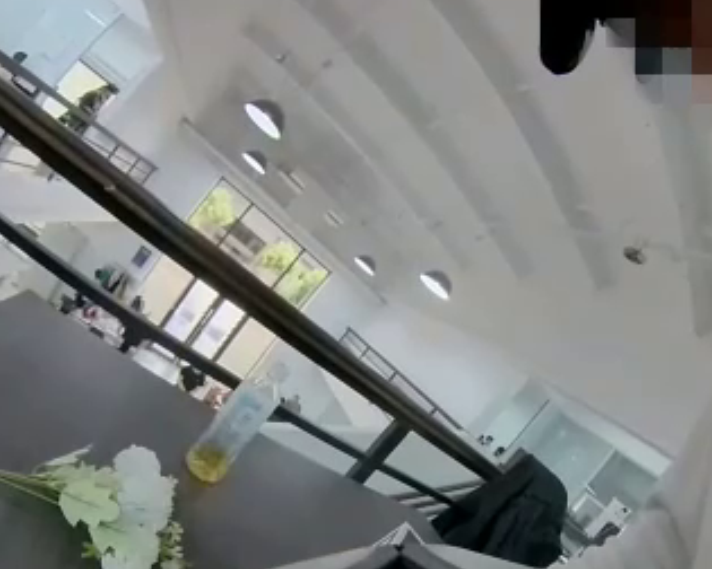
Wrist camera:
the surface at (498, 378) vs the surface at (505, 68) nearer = The surface at (505, 68)
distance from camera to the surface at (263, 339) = 757 centimetres
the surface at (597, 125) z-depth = 248 centimetres
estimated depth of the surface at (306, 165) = 646 centimetres
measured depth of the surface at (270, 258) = 731 centimetres
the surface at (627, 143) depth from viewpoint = 234 centimetres
